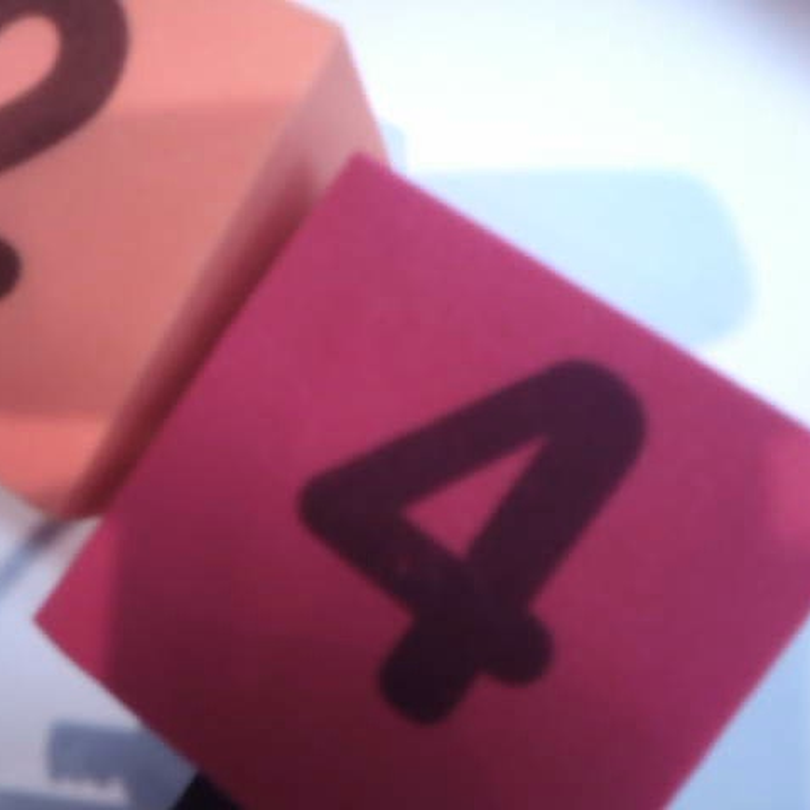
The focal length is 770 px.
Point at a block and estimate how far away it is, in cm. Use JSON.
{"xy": [449, 547], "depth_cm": 6.2}
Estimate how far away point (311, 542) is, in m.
0.064
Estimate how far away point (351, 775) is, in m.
0.062
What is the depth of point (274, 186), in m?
0.070
